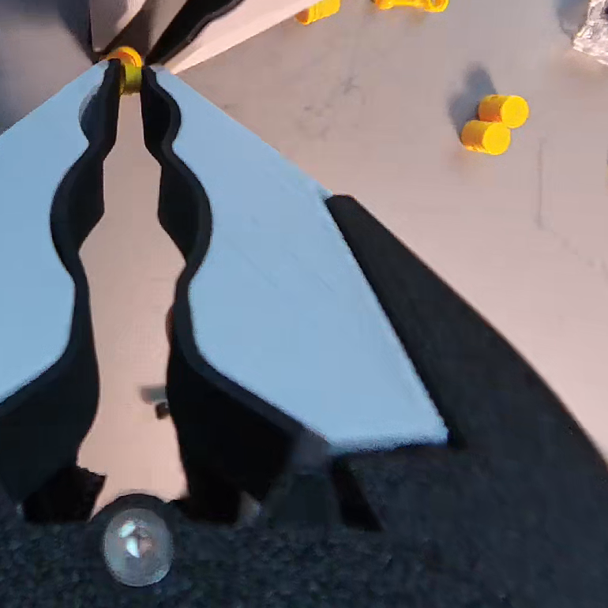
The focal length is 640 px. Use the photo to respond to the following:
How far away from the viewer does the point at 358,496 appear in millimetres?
69

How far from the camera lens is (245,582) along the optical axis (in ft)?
0.19

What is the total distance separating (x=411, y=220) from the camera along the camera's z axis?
0.21 metres

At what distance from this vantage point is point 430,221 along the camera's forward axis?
0.22m

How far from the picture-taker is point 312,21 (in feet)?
0.55
